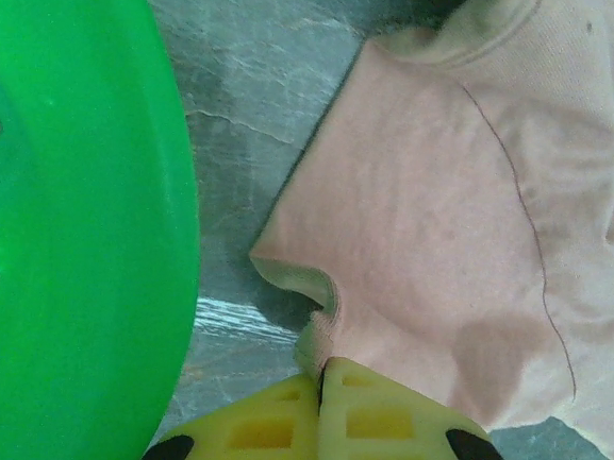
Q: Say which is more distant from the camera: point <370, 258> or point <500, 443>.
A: Point <500, 443>
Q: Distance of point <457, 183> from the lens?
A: ~6.8 inches
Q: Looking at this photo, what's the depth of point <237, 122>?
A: ~5.5 inches
